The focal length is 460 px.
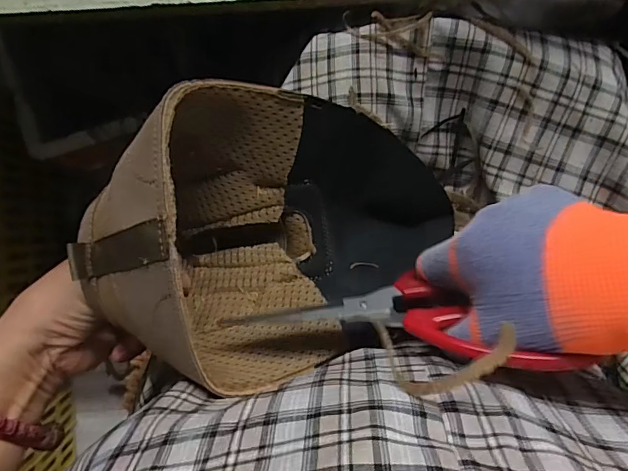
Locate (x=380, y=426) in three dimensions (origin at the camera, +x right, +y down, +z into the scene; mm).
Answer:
(24, 67, 161)

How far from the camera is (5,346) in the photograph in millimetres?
266

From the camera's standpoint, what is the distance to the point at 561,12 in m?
0.757

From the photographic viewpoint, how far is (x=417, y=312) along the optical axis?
23.0 cm

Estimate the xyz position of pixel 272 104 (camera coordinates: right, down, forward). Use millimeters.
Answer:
(-24, -76, 266)

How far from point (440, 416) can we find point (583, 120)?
251 mm

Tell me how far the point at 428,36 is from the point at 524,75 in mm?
71

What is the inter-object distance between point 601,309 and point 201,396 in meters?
0.182

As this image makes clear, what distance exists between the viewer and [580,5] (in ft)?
2.450

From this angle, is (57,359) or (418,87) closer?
(57,359)

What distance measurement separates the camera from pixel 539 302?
0.192 m

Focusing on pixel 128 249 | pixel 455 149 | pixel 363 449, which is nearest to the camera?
pixel 363 449

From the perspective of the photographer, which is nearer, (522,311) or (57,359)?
(522,311)

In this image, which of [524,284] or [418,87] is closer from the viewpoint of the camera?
[524,284]

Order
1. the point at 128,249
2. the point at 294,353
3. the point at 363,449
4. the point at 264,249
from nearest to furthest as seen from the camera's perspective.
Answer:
the point at 363,449, the point at 128,249, the point at 294,353, the point at 264,249

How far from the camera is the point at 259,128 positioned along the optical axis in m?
0.273

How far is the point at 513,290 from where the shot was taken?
198 mm

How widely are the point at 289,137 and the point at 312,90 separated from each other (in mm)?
57

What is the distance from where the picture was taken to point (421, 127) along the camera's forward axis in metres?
0.333

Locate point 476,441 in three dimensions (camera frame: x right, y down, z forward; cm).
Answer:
(6.0, 7.6, 16.7)

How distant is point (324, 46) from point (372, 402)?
0.240 meters

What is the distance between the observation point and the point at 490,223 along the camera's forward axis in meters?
0.218

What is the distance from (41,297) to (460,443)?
24.1 centimetres
